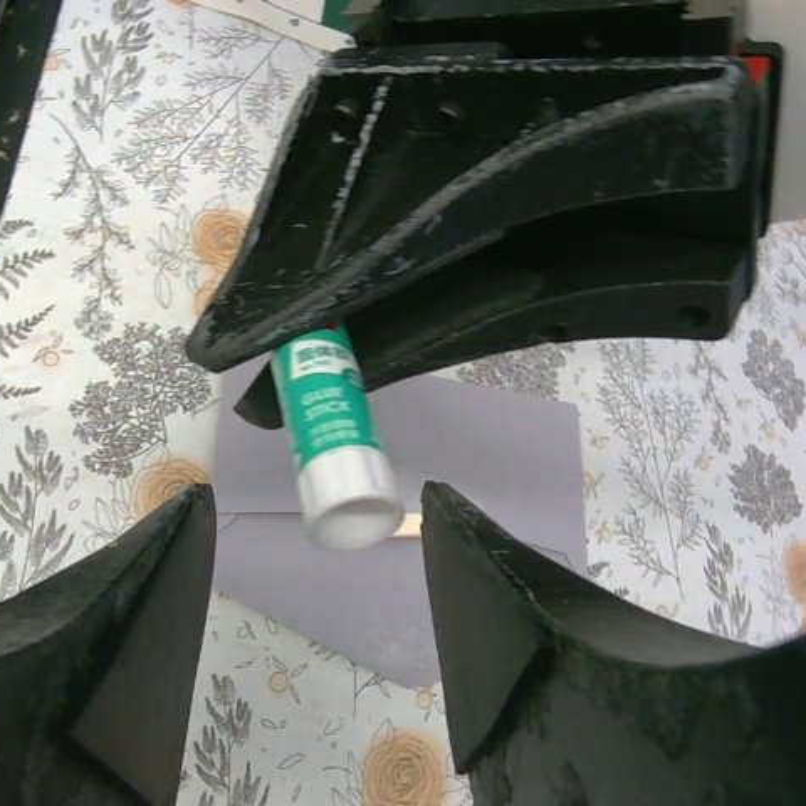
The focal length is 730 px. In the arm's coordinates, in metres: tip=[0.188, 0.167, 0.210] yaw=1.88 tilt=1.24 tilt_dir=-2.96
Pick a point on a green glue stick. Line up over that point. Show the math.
Green glue stick: at (355, 511)
Where the gripper would land: (315, 500)
Gap right in the image ≈ 0.005 m
Gap up in the image ≈ -0.004 m
Image right, in the arm's axes = (cos(yaw), sin(yaw)) = (cos(1.88), sin(1.88)) = (-0.304, 0.953)
Image up, in the arm's axes = (-sin(yaw), cos(yaw)) = (-0.953, -0.304)
Move = gap right × image right + gap up × image up = 0.005 × (-0.304, 0.953) + (-0.004) × (-0.953, -0.304) = (0.002, 0.006) m
Goal = tip + move = (0.188, 0.167) + (0.002, 0.006) = (0.190, 0.173) m
Distance to move = √(0.002² + 0.006²) = 0.006 m
Lined up to begin with (within 0.02 m)? 0.006 < 0.02, so yes
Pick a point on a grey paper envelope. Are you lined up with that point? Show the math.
Grey paper envelope: at (477, 437)
Where the gripper would land: (315, 500)
Gap right in the image ≈ 0.169 m
Gap up in the image ≈ 0.091 m
Image right, in the arm's axes = (cos(yaw), sin(yaw)) = (cos(1.88), sin(1.88)) = (-0.304, 0.953)
Image up, in the arm's axes = (-sin(yaw), cos(yaw)) = (-0.953, -0.304)
Move = gap right × image right + gap up × image up = 0.169 × (-0.304, 0.953) + 0.091 × (-0.953, -0.304) = (-0.138, 0.133) m
Goal = tip + move = (0.188, 0.167) + (-0.138, 0.133) = (0.050, 0.300) m
Distance to move = √((-0.138)² + 0.133²) = 0.192 m
Lined up (within 0.02 m)? 0.192 ≥ 0.02, so no
